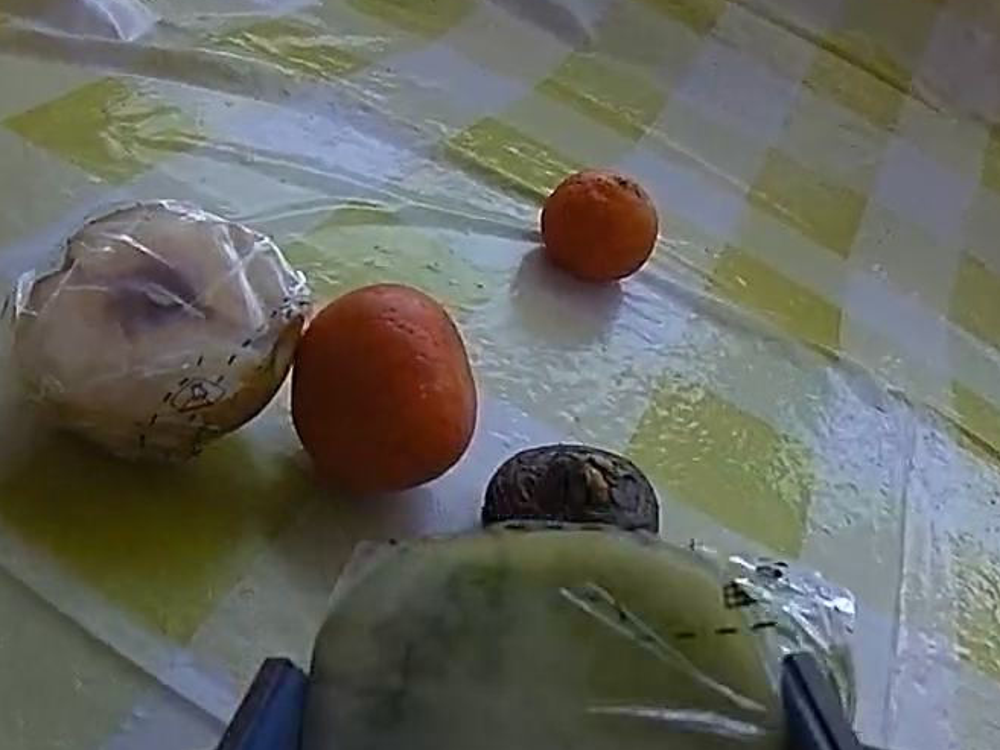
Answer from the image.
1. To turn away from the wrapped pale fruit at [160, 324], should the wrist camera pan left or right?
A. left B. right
B
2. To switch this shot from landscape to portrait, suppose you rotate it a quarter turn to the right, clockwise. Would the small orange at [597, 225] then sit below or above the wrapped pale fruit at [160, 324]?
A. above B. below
B
